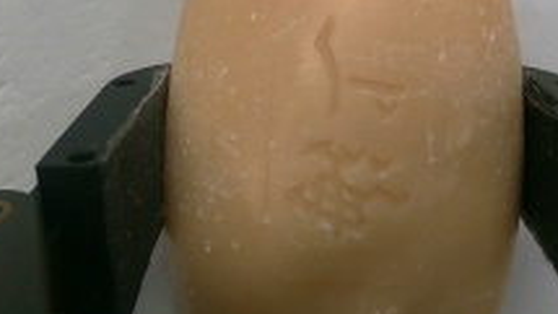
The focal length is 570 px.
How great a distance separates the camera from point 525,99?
0.09m

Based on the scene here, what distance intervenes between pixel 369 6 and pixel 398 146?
19 millimetres

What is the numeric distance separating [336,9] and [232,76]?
0.055 feet

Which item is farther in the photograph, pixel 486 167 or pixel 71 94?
pixel 71 94

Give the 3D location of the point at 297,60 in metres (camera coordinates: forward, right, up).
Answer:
(0.075, 0.003, 0.013)

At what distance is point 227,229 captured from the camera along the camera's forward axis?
0.251ft

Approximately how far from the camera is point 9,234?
6.8cm

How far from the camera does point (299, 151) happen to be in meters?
0.07

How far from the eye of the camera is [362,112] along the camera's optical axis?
7.5 centimetres

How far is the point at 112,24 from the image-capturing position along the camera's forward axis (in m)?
0.11

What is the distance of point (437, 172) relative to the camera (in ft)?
0.25

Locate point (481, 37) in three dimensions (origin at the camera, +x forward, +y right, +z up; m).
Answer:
(0.079, 0.029, 0.017)

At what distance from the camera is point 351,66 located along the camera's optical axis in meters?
0.07

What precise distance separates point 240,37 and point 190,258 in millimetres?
32

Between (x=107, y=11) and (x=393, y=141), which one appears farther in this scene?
(x=107, y=11)

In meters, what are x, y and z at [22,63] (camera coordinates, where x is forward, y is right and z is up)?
(0.112, -0.051, 0.019)

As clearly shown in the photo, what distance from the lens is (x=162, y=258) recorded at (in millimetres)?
102

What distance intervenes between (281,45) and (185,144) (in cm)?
2.0

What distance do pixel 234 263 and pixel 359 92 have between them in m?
0.03

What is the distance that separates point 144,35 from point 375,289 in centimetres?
6.8
